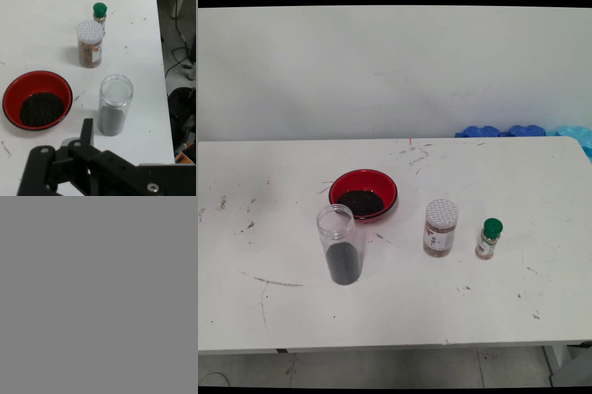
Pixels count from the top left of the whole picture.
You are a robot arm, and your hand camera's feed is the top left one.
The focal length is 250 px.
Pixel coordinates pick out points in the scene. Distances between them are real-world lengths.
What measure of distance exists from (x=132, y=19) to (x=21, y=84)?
406mm

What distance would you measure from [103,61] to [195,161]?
53.9 centimetres

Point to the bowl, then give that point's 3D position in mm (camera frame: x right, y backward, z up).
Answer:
[38,79], at (-149, -623, 45)

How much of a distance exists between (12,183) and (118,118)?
27.1 centimetres

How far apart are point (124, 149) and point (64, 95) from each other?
19.7cm

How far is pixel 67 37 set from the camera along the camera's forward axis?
742mm

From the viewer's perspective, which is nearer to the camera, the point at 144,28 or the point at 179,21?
the point at 144,28

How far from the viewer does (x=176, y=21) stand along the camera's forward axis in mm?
1532

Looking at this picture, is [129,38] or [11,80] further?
[129,38]

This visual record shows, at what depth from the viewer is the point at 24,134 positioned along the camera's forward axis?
23.53 inches

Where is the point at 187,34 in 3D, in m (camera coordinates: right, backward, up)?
(0.539, -1.483, 0.384)

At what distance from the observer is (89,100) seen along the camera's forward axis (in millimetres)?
646

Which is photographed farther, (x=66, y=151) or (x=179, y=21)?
(x=179, y=21)

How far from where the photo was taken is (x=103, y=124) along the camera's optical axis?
0.555m

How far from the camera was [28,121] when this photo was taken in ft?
1.917

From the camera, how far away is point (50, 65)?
2.275 feet

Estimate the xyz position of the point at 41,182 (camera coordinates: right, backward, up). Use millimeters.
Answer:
(-23, -105, -36)

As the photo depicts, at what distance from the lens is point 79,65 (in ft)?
2.282
